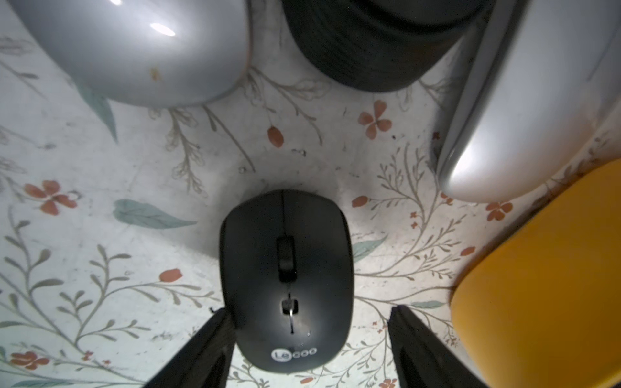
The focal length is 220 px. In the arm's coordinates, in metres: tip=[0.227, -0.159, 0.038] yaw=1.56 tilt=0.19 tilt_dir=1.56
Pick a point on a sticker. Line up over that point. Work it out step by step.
Sticker: pixel (281, 354)
Spot straight below the gripper: (309, 316)
Error right in the image ≈ -0.013 m
Error up in the image ≈ -0.006 m
Image right, in the arm's axes = (cos(yaw), sin(yaw)) = (cos(1.56), sin(1.56)) = (0.011, 1.000)
Image up, in the arm's axes = (-sin(yaw), cos(yaw)) = (-1.000, 0.011)
Move = error right × image right + error up × image up = -0.013 × (0.011, 1.000) + (-0.006) × (-1.000, 0.011) = (0.006, -0.013) m
Target = tip + move = (0.227, -0.159) + (0.006, -0.013) = (0.233, -0.172) m
Distance to move = √(0.006² + (-0.013)²) = 0.014 m
Lined up before the move (within 0.02 m)? 0.014 < 0.02, so yes
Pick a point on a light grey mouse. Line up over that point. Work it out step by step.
Light grey mouse: pixel (154, 53)
Spot straight below the gripper: (309, 316)
Error right in the image ≈ -0.039 m
Error up in the image ≈ 0.093 m
Image right, in the arm's axes = (cos(yaw), sin(yaw)) = (cos(1.56), sin(1.56)) = (0.011, 1.000)
Image up, in the arm's axes = (-sin(yaw), cos(yaw)) = (-1.000, 0.011)
Move = error right × image right + error up × image up = -0.039 × (0.011, 1.000) + 0.093 × (-1.000, 0.011) = (-0.093, -0.038) m
Target = tip + move = (0.227, -0.159) + (-0.093, -0.038) = (0.134, -0.197) m
Distance to move = √((-0.093)² + (-0.038)²) = 0.100 m
Lined up before the move (within 0.02 m)? 0.100 ≥ 0.02, so no
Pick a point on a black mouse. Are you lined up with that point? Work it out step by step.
Black mouse: pixel (285, 244)
Spot straight below the gripper: (309, 316)
Error right in the image ≈ -0.007 m
Error up in the image ≈ 0.036 m
Image right, in the arm's axes = (cos(yaw), sin(yaw)) = (cos(1.56), sin(1.56)) = (0.011, 1.000)
Image up, in the arm's axes = (-sin(yaw), cos(yaw)) = (-1.000, 0.011)
Move = error right × image right + error up × image up = -0.007 × (0.011, 1.000) + 0.036 × (-1.000, 0.011) = (-0.036, -0.007) m
Target = tip + move = (0.227, -0.159) + (-0.036, -0.007) = (0.191, -0.166) m
Distance to move = √((-0.036)² + (-0.007)²) = 0.037 m
Lined up (within 0.02 m)? 0.037 ≥ 0.02, so no
